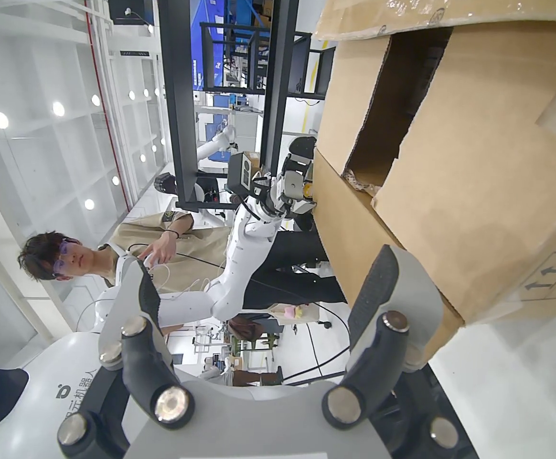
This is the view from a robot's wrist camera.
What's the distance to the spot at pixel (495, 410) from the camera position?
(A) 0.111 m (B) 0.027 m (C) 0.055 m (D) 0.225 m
D
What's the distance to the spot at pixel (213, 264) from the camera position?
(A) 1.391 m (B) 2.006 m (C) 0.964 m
C
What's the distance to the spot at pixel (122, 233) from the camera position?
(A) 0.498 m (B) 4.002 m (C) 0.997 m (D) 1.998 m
C
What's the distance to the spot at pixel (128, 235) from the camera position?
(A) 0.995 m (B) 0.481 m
A
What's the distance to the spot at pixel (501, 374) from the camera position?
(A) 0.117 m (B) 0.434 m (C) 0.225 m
C
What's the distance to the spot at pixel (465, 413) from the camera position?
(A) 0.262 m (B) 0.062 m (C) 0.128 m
A
